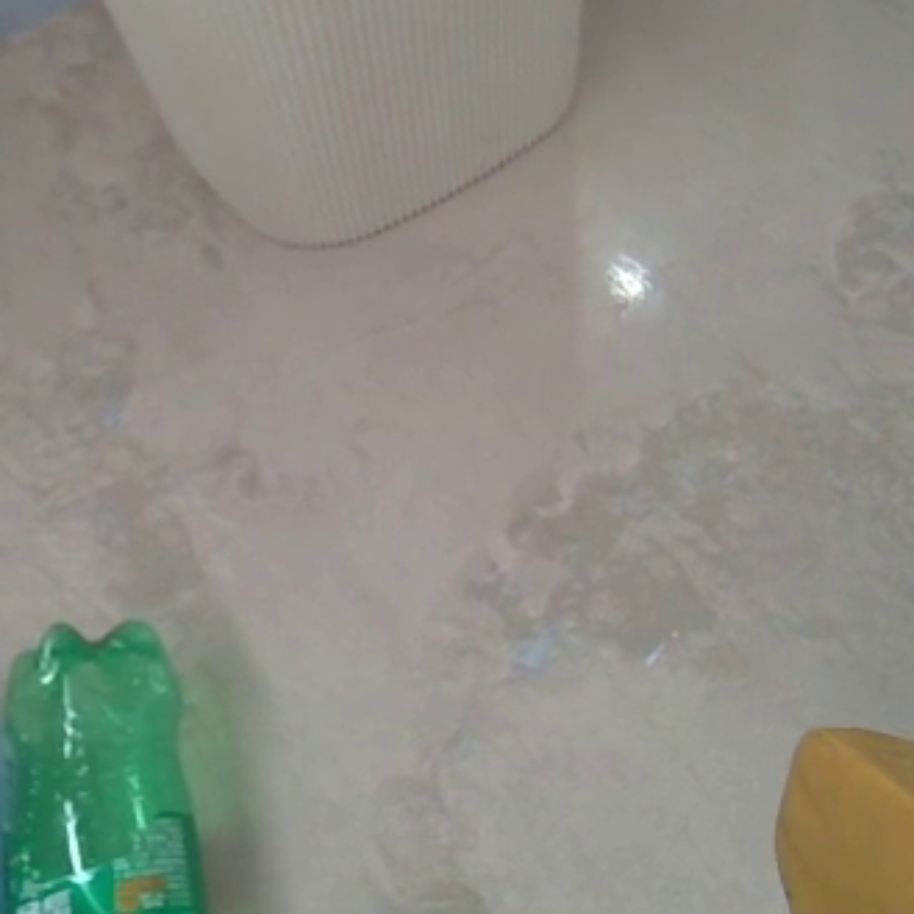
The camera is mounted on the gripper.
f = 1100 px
<question>To line up with the green bottle, should the gripper head left or head right?
[A] left
[B] right</question>
<answer>A</answer>
<question>If the gripper has to get away from the green bottle, which way should it move vertically in the image, down or up?
[A] up
[B] down</question>
<answer>A</answer>
